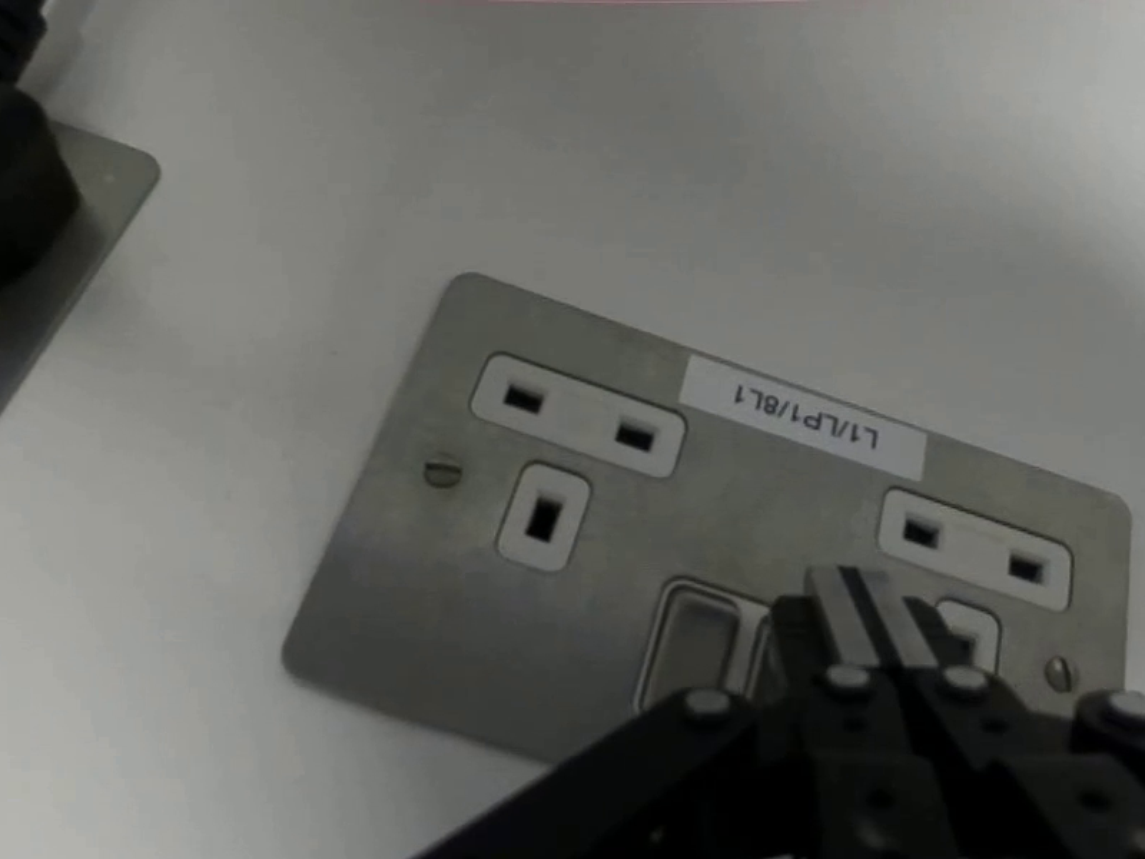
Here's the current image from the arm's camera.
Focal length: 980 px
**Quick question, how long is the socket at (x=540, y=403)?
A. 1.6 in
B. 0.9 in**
A. 1.6 in

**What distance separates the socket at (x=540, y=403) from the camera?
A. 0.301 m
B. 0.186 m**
B. 0.186 m

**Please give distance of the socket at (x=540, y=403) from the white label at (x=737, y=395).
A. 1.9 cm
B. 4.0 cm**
B. 4.0 cm

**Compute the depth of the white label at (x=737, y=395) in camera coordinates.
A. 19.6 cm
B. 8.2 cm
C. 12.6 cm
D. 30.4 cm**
A. 19.6 cm

